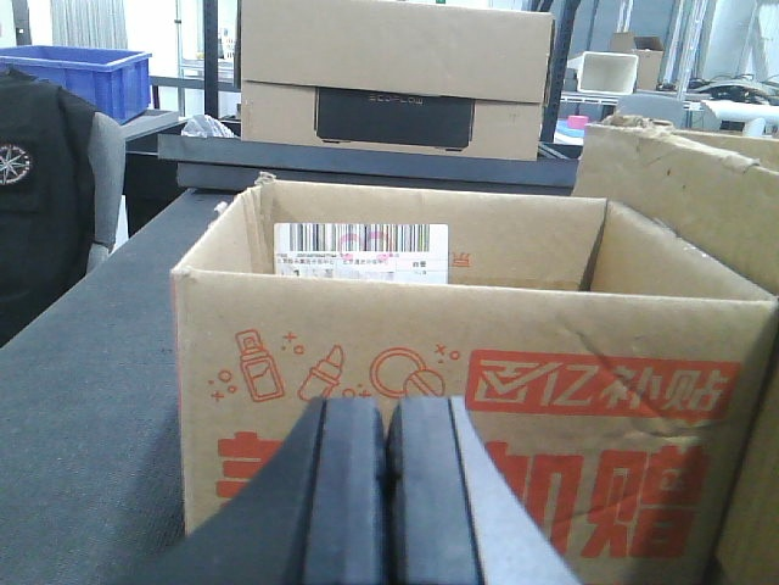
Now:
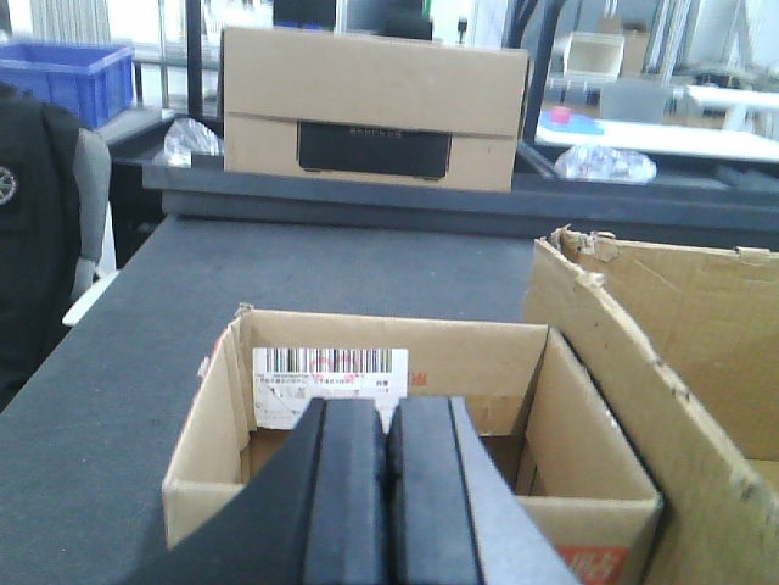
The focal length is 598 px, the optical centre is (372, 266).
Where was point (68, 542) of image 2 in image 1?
[65, 452]
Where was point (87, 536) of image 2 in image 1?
[86, 447]
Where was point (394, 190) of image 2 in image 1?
[416, 160]
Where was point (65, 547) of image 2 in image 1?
[61, 457]
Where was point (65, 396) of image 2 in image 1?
[69, 329]
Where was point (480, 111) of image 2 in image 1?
[503, 75]
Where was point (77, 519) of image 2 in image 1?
[76, 432]
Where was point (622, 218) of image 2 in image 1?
hidden
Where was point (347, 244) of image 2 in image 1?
hidden
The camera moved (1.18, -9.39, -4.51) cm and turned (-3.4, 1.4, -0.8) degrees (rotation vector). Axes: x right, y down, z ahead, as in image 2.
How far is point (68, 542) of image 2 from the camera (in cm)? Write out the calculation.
Same point in image 1: (65, 452)
Lens distortion: small
Corrected for the turn = (65, 452) rotated by (3.4, -1.4, 0.8) degrees = (49, 412)
Parallax in y = 412 - 542 = -130 px
Pixels from centre = 412 - 266 = 146 px
Depth = (focal length * move down - pixels from centre * move ahead) / parallax = (598 * (-9.39) - 146 * (-4.51)) / (-130) = (-5615.22 - (-658.46)) / (-130) = -4956.76 / (-130) = 38.1 cm
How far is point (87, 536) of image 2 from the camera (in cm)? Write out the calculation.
Same point in image 1: (86, 447)
Lens distortion: small
Corrected for the turn = (86, 447) rotated by (3.4, -1.4, 0.8) degrees = (70, 407)
Parallax in y = 407 - 536 = -129 px
Pixels from centre = 407 - 266 = 141 px
Depth = (focal length * move down - pixels from centre * move ahead) / parallax = (598 * (-9.39) - 141 * (-4.51)) / (-129) = (-5615.22 - (-635.91)) / (-129) = -4979.31 / (-129) = 38.6 cm
